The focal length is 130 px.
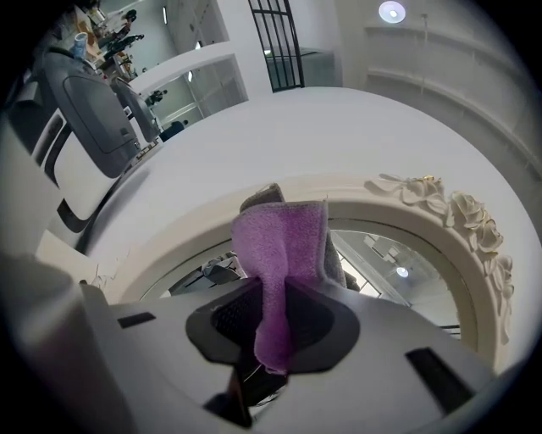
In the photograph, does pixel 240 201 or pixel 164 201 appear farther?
pixel 164 201

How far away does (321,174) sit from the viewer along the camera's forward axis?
0.15m

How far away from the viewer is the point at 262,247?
0.10 metres

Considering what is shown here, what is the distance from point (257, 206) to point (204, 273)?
2.11 metres

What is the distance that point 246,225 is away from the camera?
10.3cm

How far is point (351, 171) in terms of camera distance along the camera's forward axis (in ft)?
0.46

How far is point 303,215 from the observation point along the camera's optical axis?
0.10 metres

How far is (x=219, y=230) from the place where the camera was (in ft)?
0.46

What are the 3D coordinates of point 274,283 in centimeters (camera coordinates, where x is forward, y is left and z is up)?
(9.6, -0.1, -5.4)

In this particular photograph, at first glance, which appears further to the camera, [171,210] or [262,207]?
[171,210]

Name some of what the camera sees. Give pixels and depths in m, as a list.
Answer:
- cloth (279, 247): 0.100 m

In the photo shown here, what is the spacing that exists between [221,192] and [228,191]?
0.01 metres

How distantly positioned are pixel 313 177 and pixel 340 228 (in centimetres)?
7.3

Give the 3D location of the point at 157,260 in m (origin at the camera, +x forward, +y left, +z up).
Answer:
(0.124, 0.146, -0.056)

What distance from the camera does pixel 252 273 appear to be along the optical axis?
0.326 ft

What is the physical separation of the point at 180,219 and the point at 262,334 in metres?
0.17

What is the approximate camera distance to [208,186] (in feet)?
0.61

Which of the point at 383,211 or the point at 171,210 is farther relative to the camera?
the point at 171,210
